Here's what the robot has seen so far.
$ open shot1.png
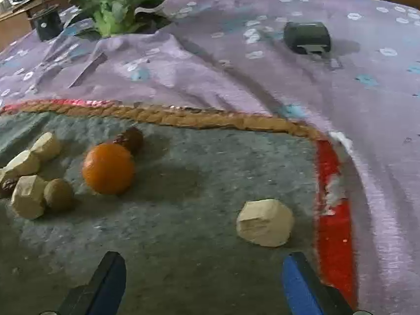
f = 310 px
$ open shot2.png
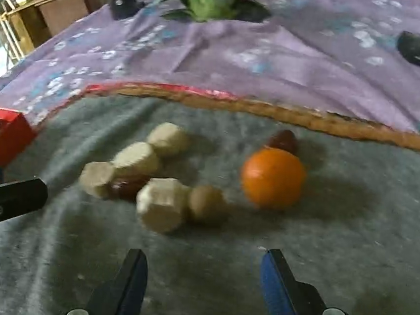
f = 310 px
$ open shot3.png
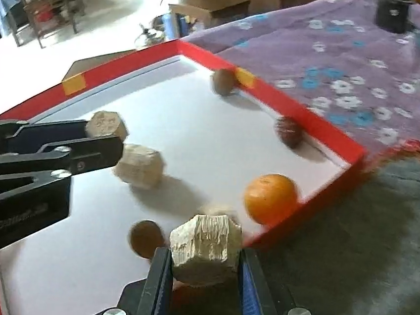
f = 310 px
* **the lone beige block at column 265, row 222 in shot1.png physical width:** 2.9 cm
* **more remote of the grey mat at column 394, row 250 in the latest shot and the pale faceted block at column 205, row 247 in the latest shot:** the grey mat
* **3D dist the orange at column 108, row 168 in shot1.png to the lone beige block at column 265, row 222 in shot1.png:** 9.9 cm
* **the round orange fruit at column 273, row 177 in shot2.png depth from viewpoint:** 15.3 cm
